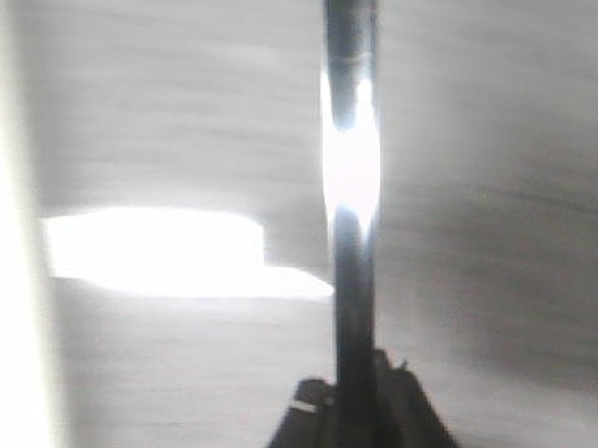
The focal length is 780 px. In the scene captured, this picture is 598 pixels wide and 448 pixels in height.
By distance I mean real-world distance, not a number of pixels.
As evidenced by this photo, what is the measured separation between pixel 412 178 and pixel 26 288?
0.089 metres

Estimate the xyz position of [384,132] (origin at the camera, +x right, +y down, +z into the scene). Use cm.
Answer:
(1.7, -1.8, 15.6)

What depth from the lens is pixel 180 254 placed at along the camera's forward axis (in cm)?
17.1

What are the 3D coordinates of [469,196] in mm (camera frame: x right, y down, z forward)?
(34, -6, 155)

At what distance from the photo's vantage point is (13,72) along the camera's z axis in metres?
0.166

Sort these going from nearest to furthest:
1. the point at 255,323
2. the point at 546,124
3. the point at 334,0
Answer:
the point at 334,0 → the point at 546,124 → the point at 255,323

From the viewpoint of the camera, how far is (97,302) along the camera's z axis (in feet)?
0.582

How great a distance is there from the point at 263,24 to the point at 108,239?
0.189 feet

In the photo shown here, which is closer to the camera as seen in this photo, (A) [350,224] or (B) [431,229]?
(A) [350,224]

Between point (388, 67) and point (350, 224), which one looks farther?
point (388, 67)

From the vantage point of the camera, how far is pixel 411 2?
15.0 cm

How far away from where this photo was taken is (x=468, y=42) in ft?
0.488

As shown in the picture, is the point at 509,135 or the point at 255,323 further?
the point at 255,323

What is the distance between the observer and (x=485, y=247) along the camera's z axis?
0.157 m

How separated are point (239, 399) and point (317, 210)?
47mm

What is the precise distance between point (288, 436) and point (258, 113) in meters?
0.082

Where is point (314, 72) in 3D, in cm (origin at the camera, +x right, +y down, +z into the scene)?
(0.3, -3.0, 15.7)

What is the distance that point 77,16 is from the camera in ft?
0.538

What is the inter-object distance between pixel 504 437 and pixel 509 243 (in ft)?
0.139

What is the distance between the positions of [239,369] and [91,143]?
58 millimetres

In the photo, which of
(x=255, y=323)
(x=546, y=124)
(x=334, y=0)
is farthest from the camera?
(x=255, y=323)

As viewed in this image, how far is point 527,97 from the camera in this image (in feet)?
0.487

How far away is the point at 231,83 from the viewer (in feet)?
0.527
